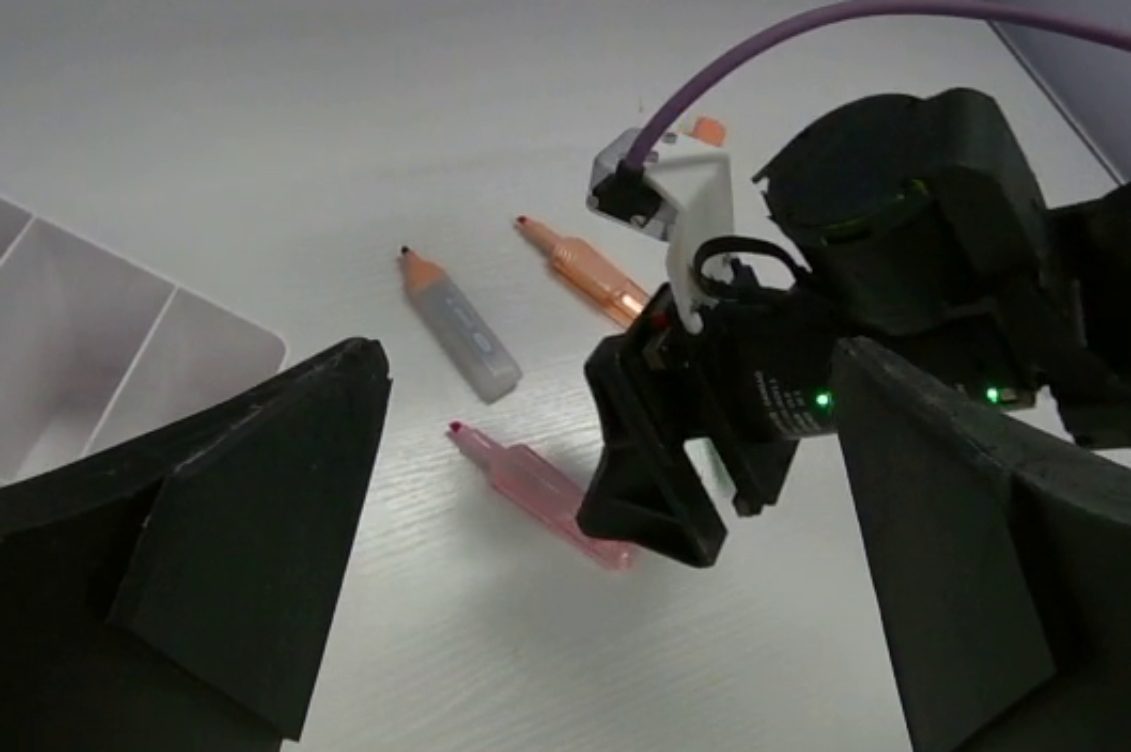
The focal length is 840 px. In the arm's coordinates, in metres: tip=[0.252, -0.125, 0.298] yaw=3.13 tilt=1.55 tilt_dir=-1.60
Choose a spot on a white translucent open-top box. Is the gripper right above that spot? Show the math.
White translucent open-top box: at (80, 351)
Spot straight below the gripper: (419, 680)
Error right in the picture ≈ -0.171 m
Error up in the picture ≈ 0.119 m
Picture right, in the arm's axes = (cos(yaw), sin(yaw)) = (cos(3.13), sin(3.13)) = (-1.000, 0.012)
Picture up, in the arm's axes = (-sin(yaw), cos(yaw)) = (-0.012, -1.000)
Move = error right · picture right + error up · picture up = -0.171 · (-1.000, 0.012) + 0.119 · (-0.012, -1.000) = (0.170, -0.121) m
Target = tip + move = (0.252, -0.125) + (0.170, -0.121) = (0.422, -0.246) m
Length of the move = √(0.170² + (-0.121)²) = 0.209 m
Lined up (within 0.02 m)? 0.209 ≥ 0.02, so no
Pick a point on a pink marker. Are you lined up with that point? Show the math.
Pink marker: at (520, 475)
Spot straight below the gripper: (419, 680)
Error right in the picture ≈ 0.036 m
Error up in the picture ≈ 0.094 m
Picture right, in the arm's axes = (cos(yaw), sin(yaw)) = (cos(3.13), sin(3.13)) = (-1.000, 0.012)
Picture up, in the arm's axes = (-sin(yaw), cos(yaw)) = (-0.012, -1.000)
Move = error right · picture right + error up · picture up = 0.036 · (-1.000, 0.012) + 0.094 · (-0.012, -1.000) = (-0.037, -0.094) m
Target = tip + move = (0.252, -0.125) + (-0.037, -0.094) = (0.215, -0.219) m
Length of the move = √((-0.037)² + (-0.094)²) = 0.101 m
Lined up (within 0.02 m)? 0.101 ≥ 0.02, so no
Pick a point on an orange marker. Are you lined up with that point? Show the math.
Orange marker: at (574, 259)
Spot straight below the gripper: (419, 680)
Error right in the picture ≈ 0.056 m
Error up in the picture ≈ 0.234 m
Picture right, in the arm's axes = (cos(yaw), sin(yaw)) = (cos(3.13), sin(3.13)) = (-1.000, 0.012)
Picture up, in the arm's axes = (-sin(yaw), cos(yaw)) = (-0.012, -1.000)
Move = error right · picture right + error up · picture up = 0.056 · (-1.000, 0.012) + 0.234 · (-0.012, -1.000) = (-0.059, -0.233) m
Target = tip + move = (0.252, -0.125) + (-0.059, -0.233) = (0.193, -0.358) m
Length of the move = √((-0.059)² + (-0.233)²) = 0.240 m
Lined up (within 0.02 m)? 0.240 ≥ 0.02, so no
